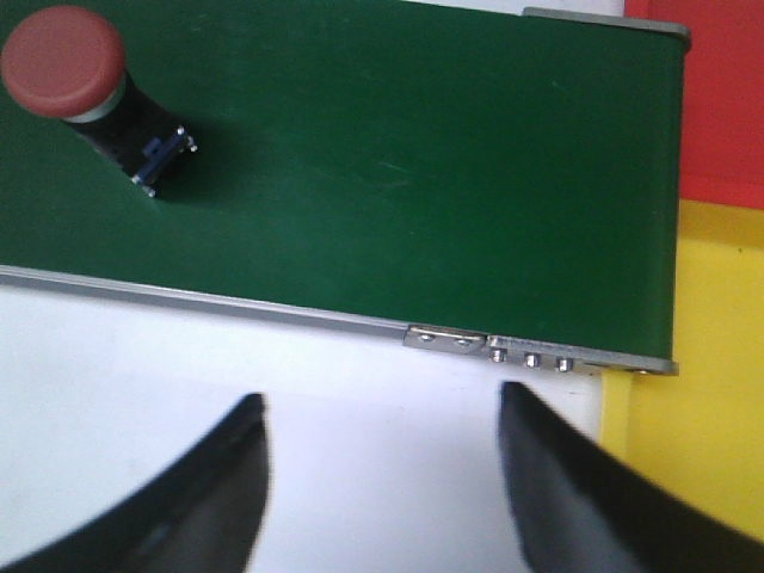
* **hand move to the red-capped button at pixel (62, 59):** Left: 9.6 centimeters, up: 6.9 centimeters, forward: 9.0 centimeters
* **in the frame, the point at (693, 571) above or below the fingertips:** Below
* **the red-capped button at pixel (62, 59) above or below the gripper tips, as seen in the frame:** Above
